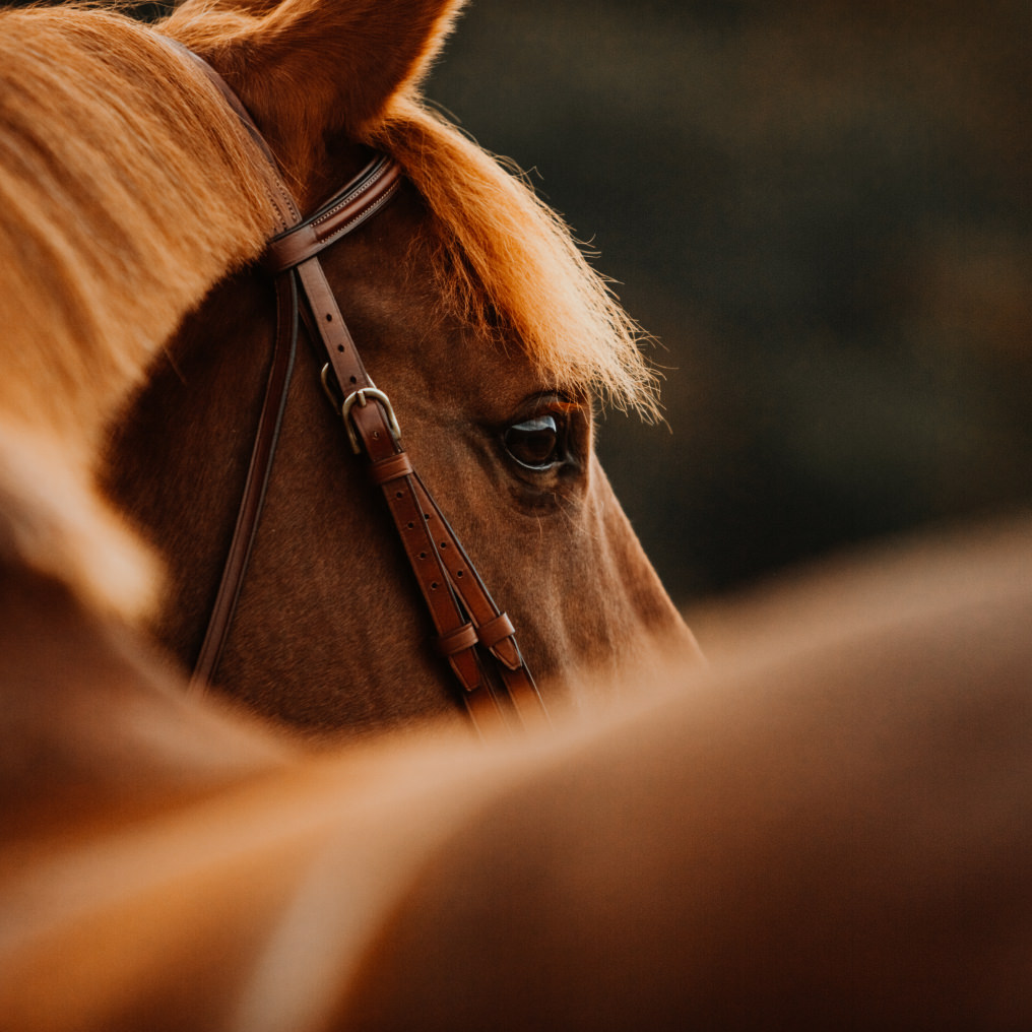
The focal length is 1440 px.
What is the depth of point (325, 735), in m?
0.50
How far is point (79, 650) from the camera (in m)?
0.28
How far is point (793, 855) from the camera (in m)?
0.26
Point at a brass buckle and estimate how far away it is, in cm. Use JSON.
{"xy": [363, 402], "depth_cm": 50.3}
